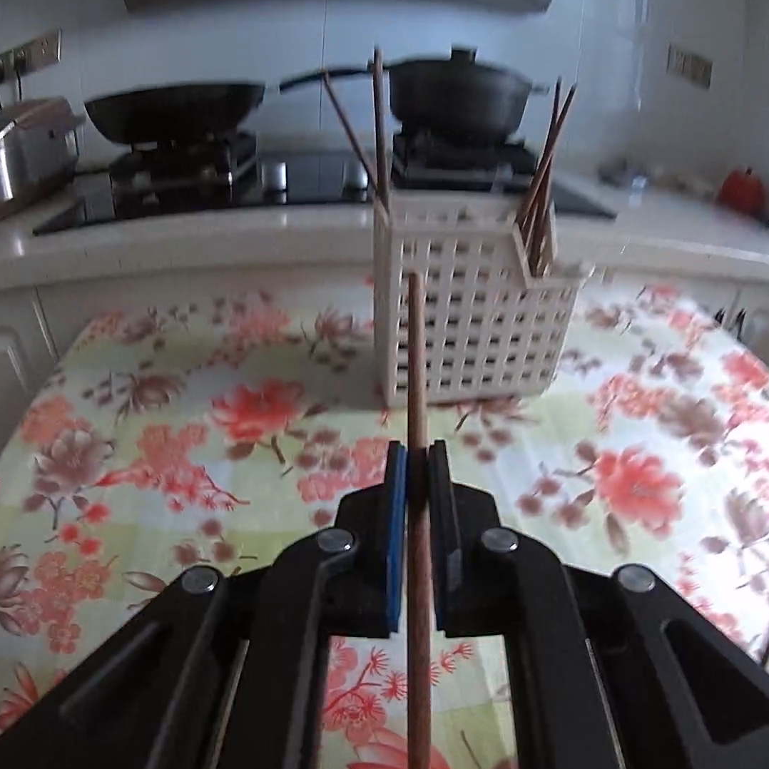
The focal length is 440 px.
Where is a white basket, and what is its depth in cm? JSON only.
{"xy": [496, 324], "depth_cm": 31.4}
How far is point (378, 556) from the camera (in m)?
0.08
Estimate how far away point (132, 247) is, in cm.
38.3
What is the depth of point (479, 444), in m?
0.32
